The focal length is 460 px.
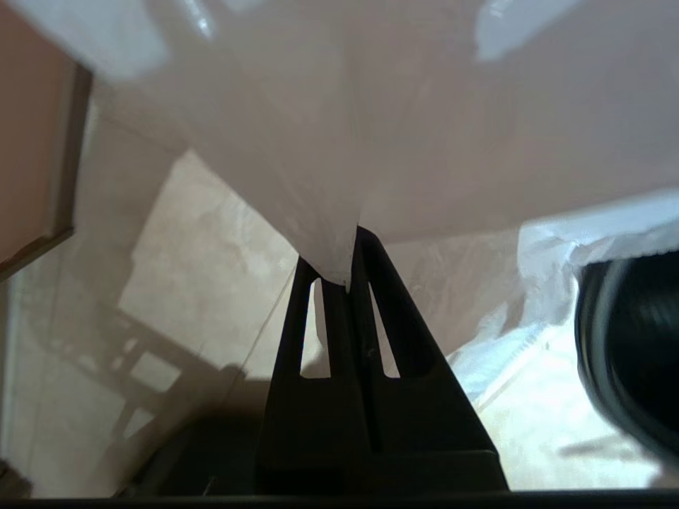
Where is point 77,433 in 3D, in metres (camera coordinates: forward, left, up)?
(0.816, 0.491, -0.335)

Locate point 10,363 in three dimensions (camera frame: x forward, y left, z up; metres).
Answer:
(0.749, 0.572, -0.189)

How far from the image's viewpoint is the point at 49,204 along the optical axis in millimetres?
548

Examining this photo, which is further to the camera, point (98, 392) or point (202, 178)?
point (98, 392)

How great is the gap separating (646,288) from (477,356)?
0.634ft

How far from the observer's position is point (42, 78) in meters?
0.47

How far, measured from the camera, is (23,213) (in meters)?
0.52

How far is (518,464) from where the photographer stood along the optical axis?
2.168 ft

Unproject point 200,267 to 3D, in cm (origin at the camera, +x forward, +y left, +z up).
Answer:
(60.2, 18.6, -1.7)

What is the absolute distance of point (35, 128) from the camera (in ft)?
1.61

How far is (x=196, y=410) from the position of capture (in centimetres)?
72.7

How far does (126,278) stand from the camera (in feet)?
2.06

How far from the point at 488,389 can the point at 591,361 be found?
0.405 feet

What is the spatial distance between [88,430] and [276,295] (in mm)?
512

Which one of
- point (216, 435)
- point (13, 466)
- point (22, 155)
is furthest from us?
point (13, 466)

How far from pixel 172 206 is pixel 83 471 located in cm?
64.8

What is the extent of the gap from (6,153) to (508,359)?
2.041 feet

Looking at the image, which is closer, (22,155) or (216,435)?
(22,155)

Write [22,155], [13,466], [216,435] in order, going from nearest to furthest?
[22,155] → [216,435] → [13,466]

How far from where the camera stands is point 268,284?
59.8 centimetres

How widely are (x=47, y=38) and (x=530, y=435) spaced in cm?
74.5

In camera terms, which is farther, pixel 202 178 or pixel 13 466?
pixel 13 466

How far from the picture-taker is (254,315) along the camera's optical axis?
2.039 ft
